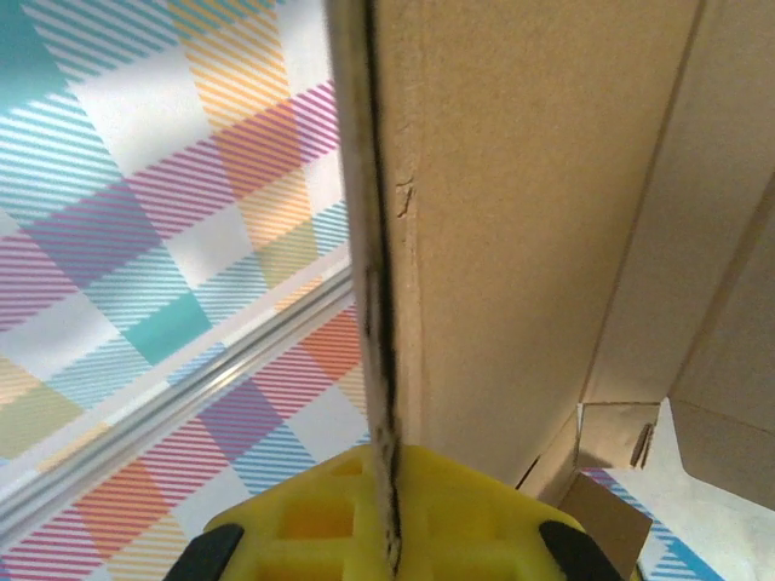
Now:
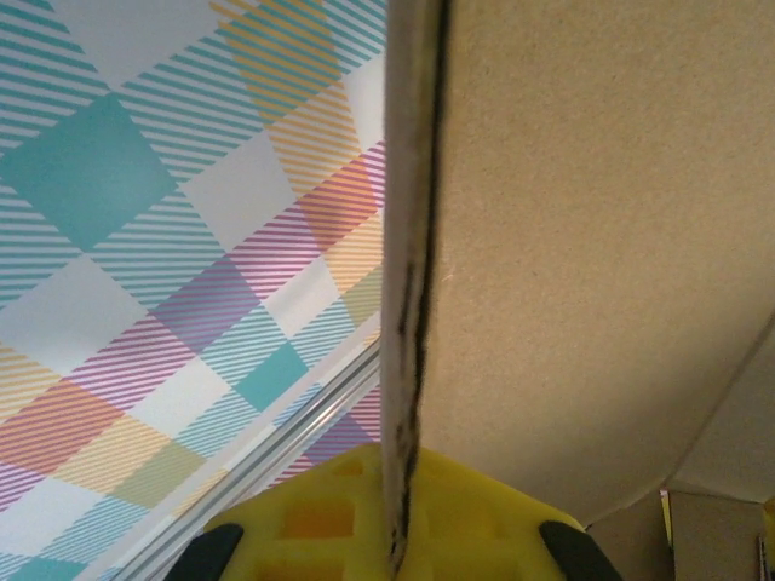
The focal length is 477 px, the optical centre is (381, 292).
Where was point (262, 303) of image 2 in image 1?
[163, 243]
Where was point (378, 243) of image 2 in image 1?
[300, 201]
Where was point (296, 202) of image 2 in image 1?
[211, 137]
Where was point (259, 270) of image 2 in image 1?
[163, 205]
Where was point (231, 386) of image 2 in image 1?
[120, 331]
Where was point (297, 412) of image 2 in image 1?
[195, 371]
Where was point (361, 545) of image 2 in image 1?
on the gripper
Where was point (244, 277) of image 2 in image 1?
[143, 210]
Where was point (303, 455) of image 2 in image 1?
[196, 417]
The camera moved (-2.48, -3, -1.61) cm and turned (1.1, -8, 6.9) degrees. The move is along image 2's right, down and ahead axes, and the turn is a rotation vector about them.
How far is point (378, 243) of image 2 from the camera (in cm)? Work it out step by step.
Match in image 1: (300, 201)
Lens distortion: small
Without the rotation = (300, 201) rotated by (-1.1, 8, -6.9) degrees = (358, 218)
Shift in y = 218 − 243 = -25 px
Pixels from centre = 218 − 292 = -74 px
Depth = (focal length × move down − pixels from centre × move ahead) / shift = (477 × (-3) − (-74) × (-1.61)) / (-25) = (-1431 − 119.14) / (-25) = -1550.14 / (-25) = 62.0 cm
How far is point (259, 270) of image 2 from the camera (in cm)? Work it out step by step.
Match in image 1: (163, 205)
Lens distortion: small
Without the rotation = (163, 205) rotated by (-1.1, 8, -6.9) degrees = (232, 240)
Shift in y = 240 − 270 = -30 px
Pixels from centre = 240 − 292 = -52 px
Depth = (focal length × move down − pixels from centre × move ahead) / shift = (477 × (-3) − (-52) × (-1.61)) / (-30) = (-1431 − 83.72) / (-30) = -1514.72 / (-30) = 50.5 cm
